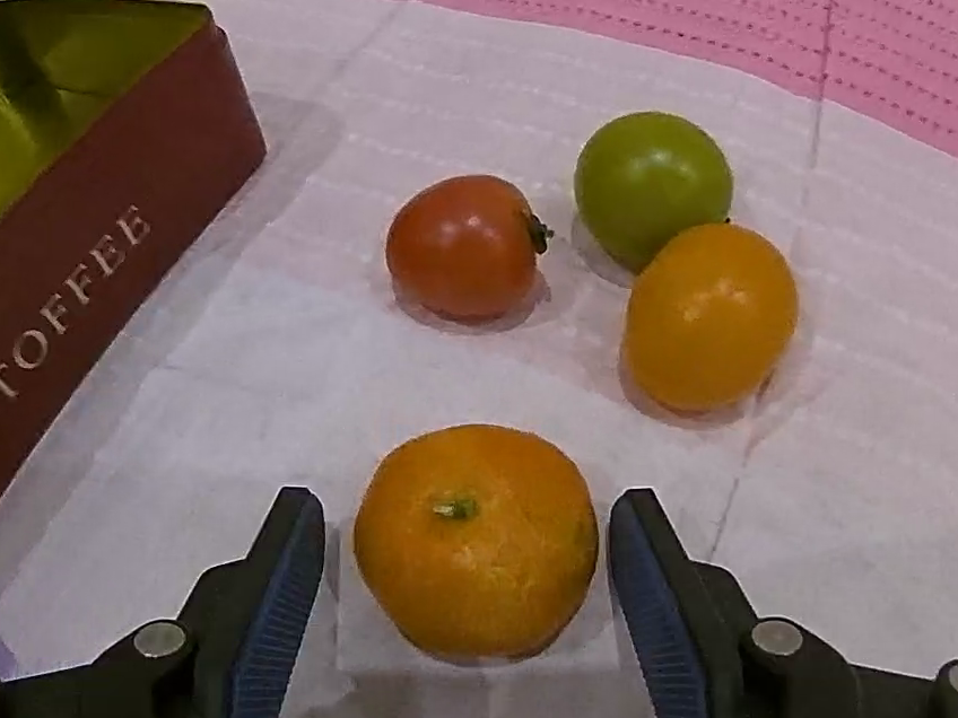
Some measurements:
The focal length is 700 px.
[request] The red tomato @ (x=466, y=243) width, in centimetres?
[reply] ~3.2 cm
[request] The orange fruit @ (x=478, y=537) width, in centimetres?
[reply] ~3.8 cm
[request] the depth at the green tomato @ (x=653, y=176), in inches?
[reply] ~5.6 in
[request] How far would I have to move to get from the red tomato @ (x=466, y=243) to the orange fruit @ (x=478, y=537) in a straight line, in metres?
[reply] ~0.065 m
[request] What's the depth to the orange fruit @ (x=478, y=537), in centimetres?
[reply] ~9.9 cm
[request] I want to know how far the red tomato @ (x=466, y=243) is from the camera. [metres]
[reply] ~0.143 m
